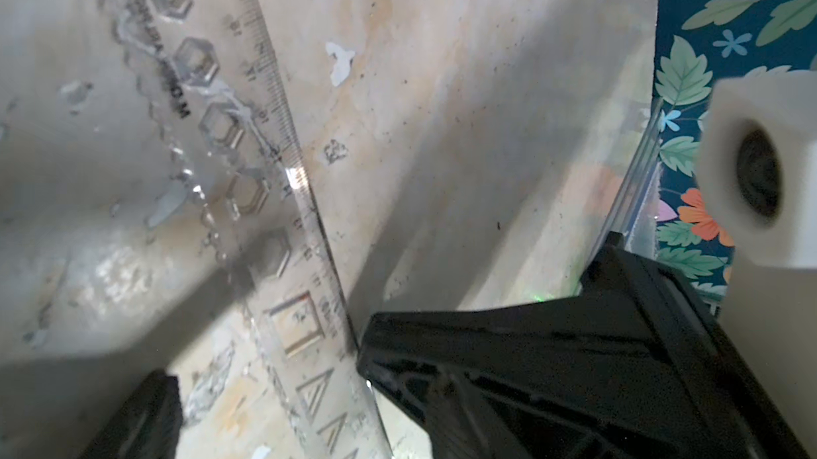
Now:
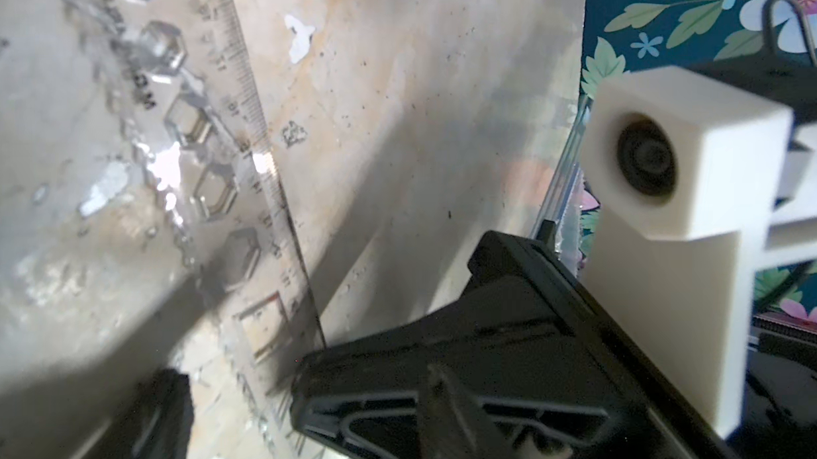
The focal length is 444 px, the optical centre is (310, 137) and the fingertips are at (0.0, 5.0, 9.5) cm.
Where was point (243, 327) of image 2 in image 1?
[274, 323]
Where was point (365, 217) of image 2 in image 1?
[407, 228]
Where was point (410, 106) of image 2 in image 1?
[453, 119]
